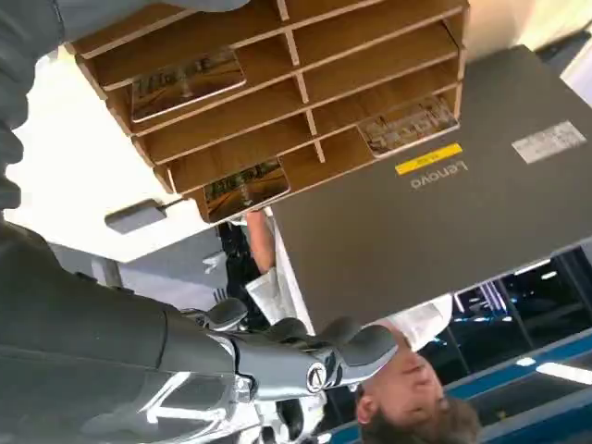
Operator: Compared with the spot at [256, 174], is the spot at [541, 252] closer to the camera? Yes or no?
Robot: no
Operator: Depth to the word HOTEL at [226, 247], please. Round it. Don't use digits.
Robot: not in the image
